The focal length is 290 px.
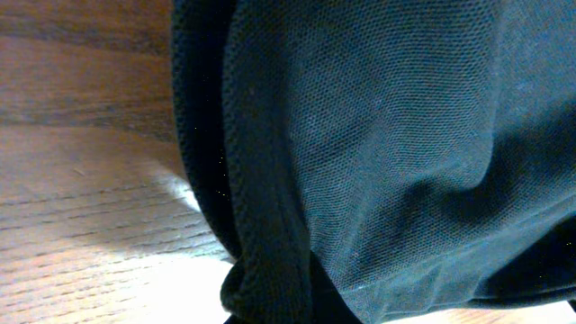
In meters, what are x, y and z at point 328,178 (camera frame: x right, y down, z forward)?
(0.010, 0.004, 0.078)

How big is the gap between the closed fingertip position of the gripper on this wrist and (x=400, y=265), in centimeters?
4.1

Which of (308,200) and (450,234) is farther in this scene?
(450,234)

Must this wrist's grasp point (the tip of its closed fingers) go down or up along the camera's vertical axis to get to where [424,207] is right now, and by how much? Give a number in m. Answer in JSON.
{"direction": "up", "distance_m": 0.018}

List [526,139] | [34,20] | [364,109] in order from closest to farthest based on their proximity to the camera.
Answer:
[34,20] → [364,109] → [526,139]

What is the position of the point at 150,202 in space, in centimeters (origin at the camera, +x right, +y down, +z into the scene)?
(-3.3, 1.0, 6.9)

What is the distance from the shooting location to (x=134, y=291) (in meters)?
0.082

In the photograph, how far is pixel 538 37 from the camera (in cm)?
8.2

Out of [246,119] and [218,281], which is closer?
[246,119]

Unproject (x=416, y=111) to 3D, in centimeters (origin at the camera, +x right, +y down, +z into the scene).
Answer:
(3.4, -1.4, 7.8)

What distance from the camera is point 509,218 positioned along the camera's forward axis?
0.336 feet

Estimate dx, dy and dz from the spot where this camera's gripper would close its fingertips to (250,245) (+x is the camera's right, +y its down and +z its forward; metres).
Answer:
(-0.008, -0.015, -0.029)

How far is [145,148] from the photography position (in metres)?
0.062

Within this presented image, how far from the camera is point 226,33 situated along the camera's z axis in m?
0.054

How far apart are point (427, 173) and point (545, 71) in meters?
0.048

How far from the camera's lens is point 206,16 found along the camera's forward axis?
52 mm

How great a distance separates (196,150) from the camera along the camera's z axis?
0.063m

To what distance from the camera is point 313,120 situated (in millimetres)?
69

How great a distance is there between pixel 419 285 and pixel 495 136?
76 mm

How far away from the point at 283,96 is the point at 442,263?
0.364ft

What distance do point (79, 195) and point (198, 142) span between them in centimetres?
2.8

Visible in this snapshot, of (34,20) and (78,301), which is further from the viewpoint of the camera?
(78,301)

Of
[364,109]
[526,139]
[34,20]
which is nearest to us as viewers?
[34,20]

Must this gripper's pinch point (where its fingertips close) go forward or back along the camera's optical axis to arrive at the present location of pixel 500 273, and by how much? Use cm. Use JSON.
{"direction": "forward", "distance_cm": 6.8}

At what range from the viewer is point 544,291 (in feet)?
0.507

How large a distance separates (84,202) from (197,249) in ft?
0.102
